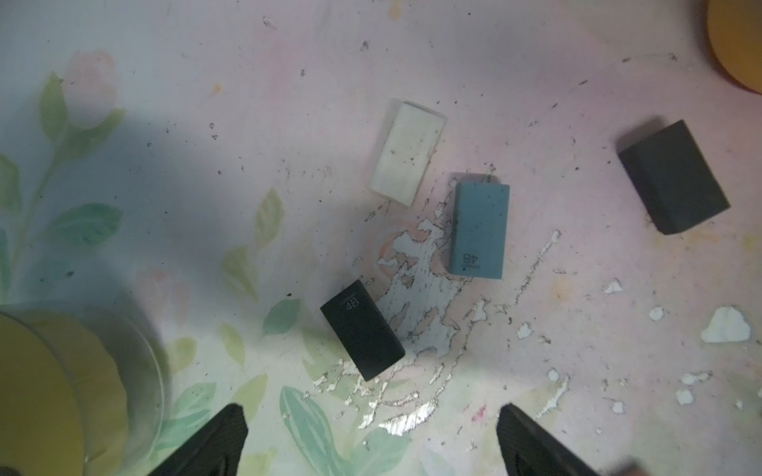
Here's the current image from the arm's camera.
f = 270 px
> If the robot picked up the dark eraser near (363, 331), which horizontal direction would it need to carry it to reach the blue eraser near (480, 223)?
right
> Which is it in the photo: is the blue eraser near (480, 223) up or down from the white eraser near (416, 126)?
down
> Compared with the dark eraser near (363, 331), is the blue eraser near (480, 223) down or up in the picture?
up
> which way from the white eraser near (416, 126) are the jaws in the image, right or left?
left
